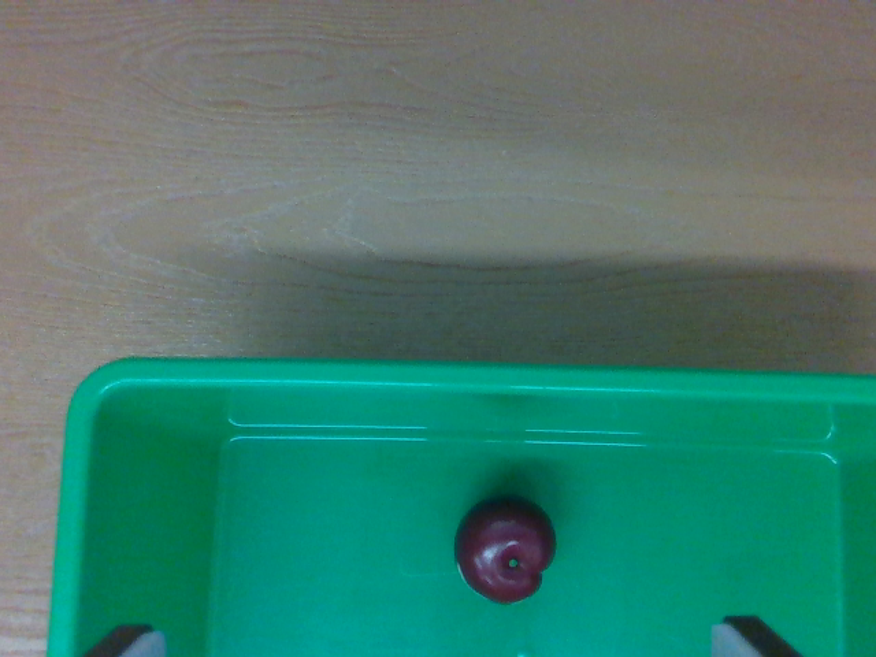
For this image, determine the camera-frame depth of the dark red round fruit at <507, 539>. 41.4 cm.
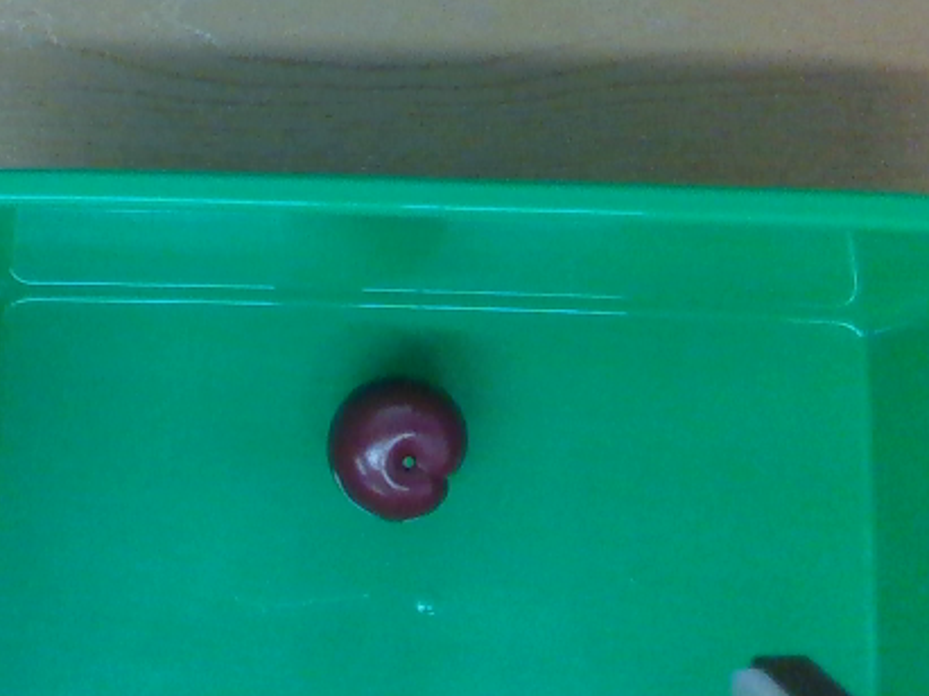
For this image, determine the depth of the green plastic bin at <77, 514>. 53.9 cm.
